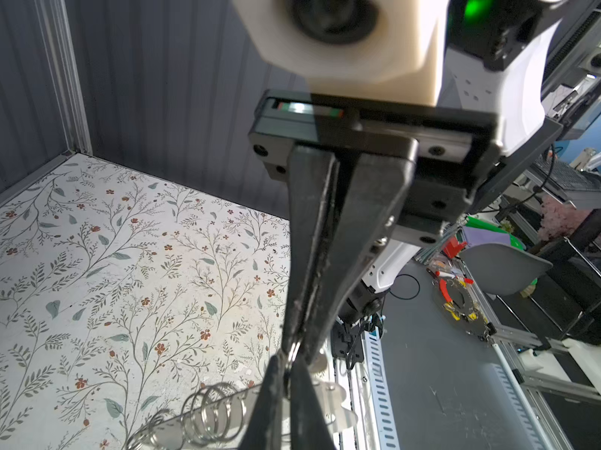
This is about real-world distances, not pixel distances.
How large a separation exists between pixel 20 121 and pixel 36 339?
1.464ft

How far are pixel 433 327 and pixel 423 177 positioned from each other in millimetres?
704

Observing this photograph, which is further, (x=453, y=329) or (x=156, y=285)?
(x=453, y=329)

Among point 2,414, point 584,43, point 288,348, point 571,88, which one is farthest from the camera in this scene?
point 571,88

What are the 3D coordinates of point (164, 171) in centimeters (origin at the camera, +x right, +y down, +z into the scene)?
(-41.0, -14.9, 73.3)

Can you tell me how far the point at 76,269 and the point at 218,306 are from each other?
10.63 inches

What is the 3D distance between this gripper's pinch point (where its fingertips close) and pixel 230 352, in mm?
418

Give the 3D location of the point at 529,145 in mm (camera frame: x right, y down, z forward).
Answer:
(269, -88, 315)

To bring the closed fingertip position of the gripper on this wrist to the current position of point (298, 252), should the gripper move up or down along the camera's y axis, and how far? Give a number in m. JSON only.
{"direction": "up", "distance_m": 0.041}

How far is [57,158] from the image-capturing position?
2.001 feet

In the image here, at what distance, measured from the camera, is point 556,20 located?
16.6 cm

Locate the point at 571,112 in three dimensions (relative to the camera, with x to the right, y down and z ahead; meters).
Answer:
(0.441, -0.172, 0.441)

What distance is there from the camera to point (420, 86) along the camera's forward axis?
92 mm

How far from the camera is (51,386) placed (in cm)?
33.2

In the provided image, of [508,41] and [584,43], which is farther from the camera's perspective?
[584,43]

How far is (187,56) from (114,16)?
155 millimetres

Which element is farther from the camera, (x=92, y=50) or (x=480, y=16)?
(x=92, y=50)

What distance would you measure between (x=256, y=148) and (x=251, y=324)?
0.45 meters

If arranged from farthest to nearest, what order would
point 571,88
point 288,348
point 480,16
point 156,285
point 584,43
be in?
point 571,88, point 584,43, point 156,285, point 480,16, point 288,348

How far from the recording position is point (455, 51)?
201 mm

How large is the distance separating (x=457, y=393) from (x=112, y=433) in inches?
26.06

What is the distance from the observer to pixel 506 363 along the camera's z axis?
2.301 feet

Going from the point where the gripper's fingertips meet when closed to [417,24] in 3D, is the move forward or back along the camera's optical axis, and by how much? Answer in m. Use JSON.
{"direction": "back", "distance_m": 0.048}

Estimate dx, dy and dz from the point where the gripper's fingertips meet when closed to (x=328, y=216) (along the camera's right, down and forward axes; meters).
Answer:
(0.018, -0.054, 0.009)

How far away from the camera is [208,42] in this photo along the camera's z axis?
1.753ft

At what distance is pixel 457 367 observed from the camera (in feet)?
2.07

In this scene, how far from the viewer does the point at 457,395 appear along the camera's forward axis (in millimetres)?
579
